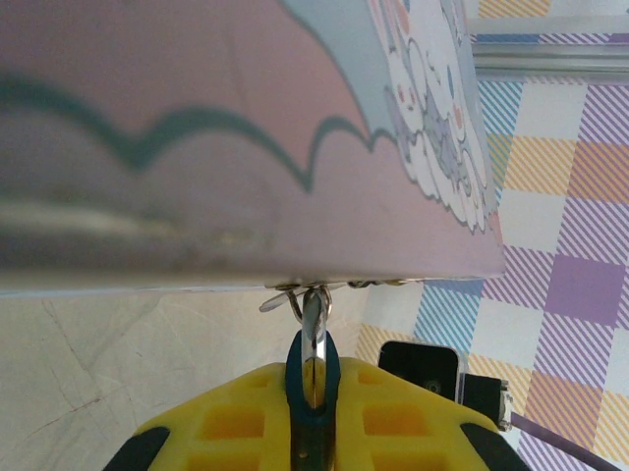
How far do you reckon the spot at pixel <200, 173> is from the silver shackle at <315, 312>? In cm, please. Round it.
4 cm.
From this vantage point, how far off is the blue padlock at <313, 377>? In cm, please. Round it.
8 cm.
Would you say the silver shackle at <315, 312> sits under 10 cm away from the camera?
Yes.
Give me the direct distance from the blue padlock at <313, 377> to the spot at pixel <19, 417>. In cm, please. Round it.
11 cm.
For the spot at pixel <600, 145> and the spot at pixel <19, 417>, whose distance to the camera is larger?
The spot at pixel <600, 145>.
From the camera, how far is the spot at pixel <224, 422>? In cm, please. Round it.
7 cm.
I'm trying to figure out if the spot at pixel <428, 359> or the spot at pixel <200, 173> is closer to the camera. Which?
The spot at pixel <200, 173>.
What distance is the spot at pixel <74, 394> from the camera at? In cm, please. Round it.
14 cm.
